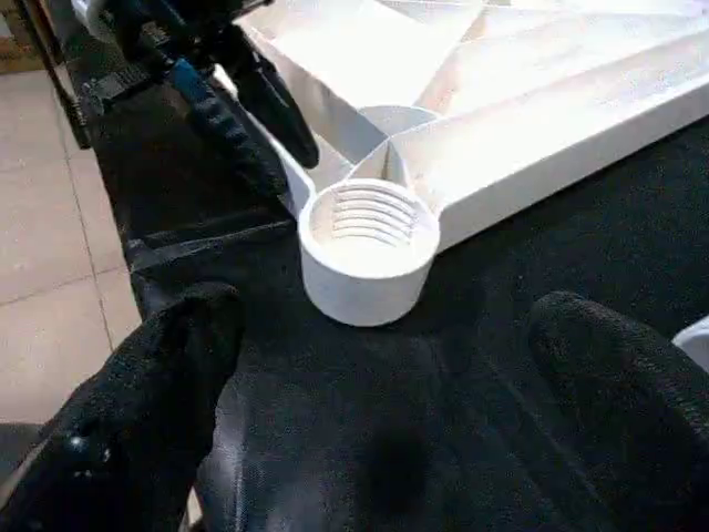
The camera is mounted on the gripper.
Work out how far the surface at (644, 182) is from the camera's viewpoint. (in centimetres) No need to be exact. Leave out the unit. 31
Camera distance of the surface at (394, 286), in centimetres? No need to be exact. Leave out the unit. 20
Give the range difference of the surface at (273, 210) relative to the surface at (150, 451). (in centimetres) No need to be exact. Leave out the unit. 20
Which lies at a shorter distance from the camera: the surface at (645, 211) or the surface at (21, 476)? surface at (21, 476)
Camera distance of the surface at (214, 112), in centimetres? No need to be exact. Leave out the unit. 24
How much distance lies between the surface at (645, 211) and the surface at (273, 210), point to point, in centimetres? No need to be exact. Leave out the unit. 24
